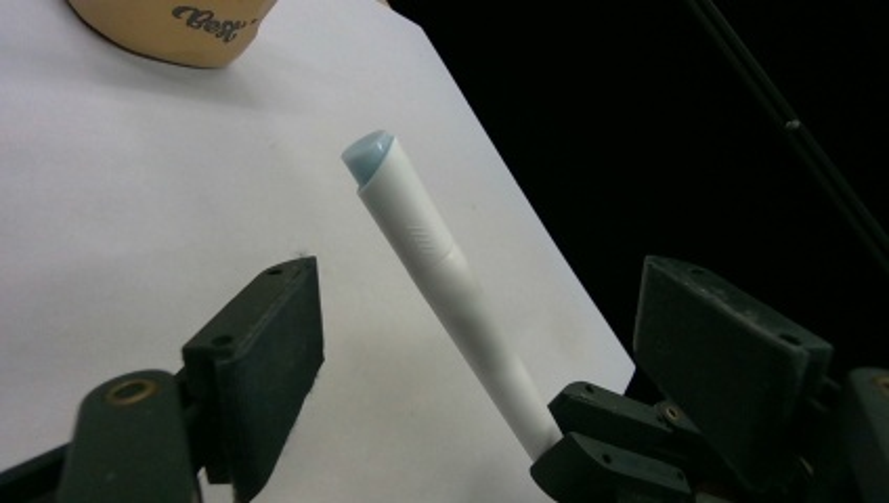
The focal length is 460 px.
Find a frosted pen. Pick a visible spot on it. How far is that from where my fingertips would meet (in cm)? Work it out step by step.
Where the fingertips would meet: pixel (482, 282), depth ≈ 11.4 cm
Frosted pen: pixel (393, 193), depth ≈ 9.1 cm
Ahead = object depth − fingertip depth = 9.1 − 11.4 = -2.3 cm
Right of the fingertips ≈ -2.0 cm
Down from the fingertips ≈ -1.9 cm
Total distance = √(ahead² + right² + down²) = √((-2.3)² + (-2.0)² + (-1.9)²) = 3.6 cm
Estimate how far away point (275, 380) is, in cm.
7.4
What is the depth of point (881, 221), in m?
0.885
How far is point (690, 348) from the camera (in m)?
0.088
